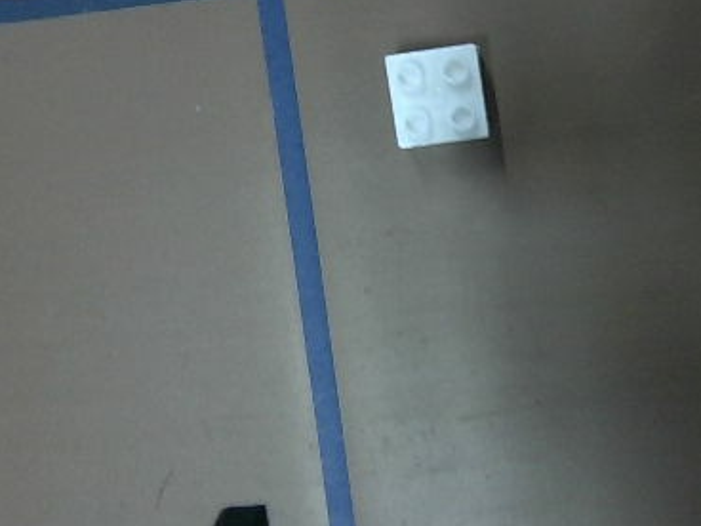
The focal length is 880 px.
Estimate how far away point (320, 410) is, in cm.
34.8
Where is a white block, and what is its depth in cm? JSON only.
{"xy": [439, 103], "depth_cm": 31.0}
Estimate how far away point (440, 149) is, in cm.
33.3
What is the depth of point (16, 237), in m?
0.35
